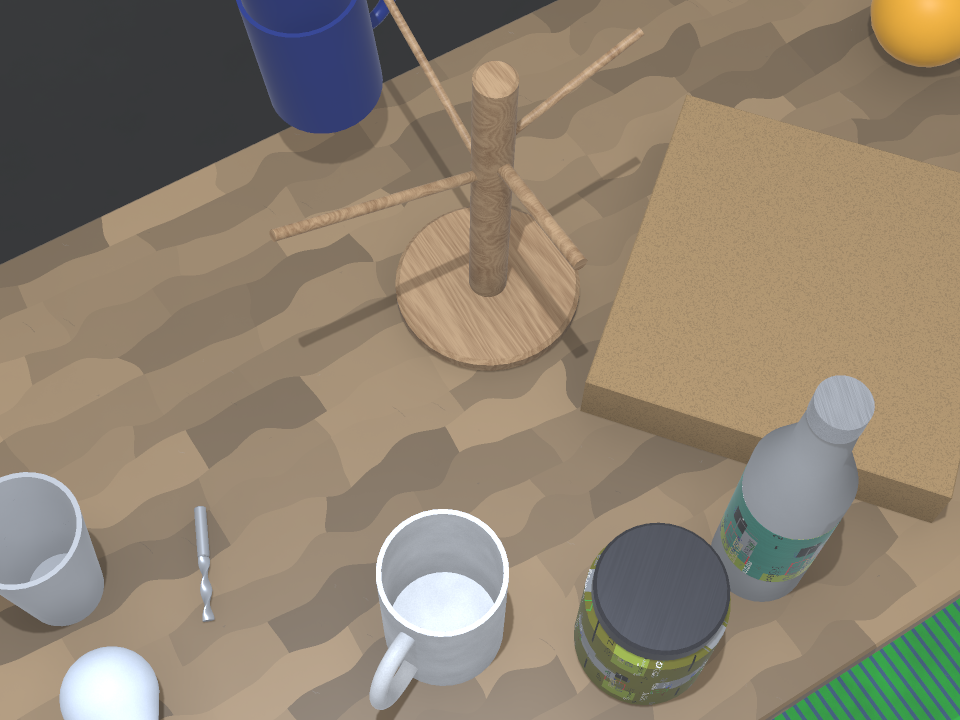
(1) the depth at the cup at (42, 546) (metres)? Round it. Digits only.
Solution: 0.90
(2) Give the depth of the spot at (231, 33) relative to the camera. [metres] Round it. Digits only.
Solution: 1.22
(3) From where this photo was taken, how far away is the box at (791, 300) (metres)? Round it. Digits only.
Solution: 0.95
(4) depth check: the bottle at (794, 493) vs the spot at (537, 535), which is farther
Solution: spot at (537, 535)
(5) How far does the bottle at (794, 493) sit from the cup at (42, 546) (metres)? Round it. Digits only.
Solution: 0.46
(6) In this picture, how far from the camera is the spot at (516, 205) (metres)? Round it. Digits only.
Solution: 1.04
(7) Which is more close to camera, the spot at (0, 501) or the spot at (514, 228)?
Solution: spot at (0, 501)
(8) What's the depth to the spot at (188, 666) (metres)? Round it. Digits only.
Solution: 0.89
